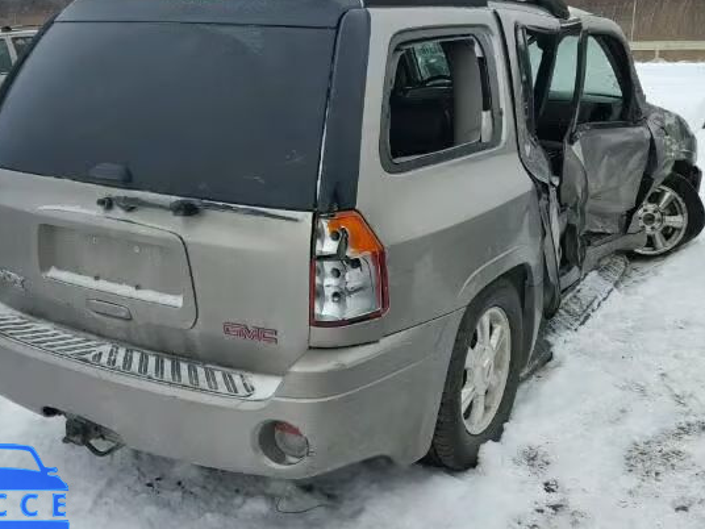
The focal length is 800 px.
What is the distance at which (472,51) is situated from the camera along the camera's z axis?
10.9 ft

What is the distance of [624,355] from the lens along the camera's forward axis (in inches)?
179

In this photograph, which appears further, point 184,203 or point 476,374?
point 476,374

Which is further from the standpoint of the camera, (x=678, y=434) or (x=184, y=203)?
(x=678, y=434)

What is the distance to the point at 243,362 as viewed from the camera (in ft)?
8.62

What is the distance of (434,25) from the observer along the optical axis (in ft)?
9.94

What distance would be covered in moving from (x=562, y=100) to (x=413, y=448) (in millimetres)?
2999

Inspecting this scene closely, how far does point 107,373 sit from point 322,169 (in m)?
1.02

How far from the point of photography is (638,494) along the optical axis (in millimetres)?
3284

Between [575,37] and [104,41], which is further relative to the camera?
[575,37]

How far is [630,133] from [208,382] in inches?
142

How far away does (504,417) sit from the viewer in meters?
3.67

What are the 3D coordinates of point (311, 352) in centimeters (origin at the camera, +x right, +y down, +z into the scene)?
(-13, 28, 254)

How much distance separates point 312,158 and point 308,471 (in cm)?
100

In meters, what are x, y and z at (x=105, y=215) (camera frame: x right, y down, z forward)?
(-0.85, -0.17, 2.74)

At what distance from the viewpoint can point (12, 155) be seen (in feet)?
10.1

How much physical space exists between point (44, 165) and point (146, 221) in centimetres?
60

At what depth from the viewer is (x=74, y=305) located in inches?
115

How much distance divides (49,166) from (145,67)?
52 cm

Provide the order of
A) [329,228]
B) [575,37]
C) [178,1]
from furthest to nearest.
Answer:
[575,37]
[178,1]
[329,228]

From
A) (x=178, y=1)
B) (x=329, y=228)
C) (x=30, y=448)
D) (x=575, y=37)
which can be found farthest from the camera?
(x=575, y=37)

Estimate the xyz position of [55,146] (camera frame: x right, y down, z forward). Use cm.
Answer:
(-111, -44, 296)

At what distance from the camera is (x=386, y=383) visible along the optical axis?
2660 millimetres
